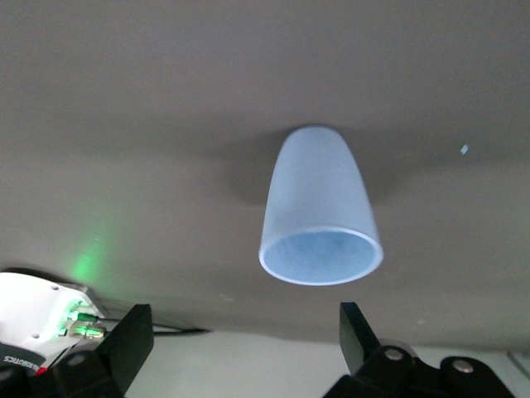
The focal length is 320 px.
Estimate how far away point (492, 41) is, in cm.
19.1
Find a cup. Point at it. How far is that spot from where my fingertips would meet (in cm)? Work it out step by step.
Where the fingertips would meet: pixel (247, 324), depth ≈ 16.4 cm
Cup: pixel (320, 209), depth ≈ 17.9 cm
Ahead = object depth − fingertip depth = 17.9 − 16.4 = 1.5 cm
Right of the fingertips ≈ 4.0 cm
Down from the fingertips ≈ -5.8 cm
Straight-line distance = √(ahead² + right² + down²) = √(1.5² + 4.0² + (-5.8)²) = 7.2 cm
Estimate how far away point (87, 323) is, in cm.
64.4
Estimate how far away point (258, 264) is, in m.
0.44
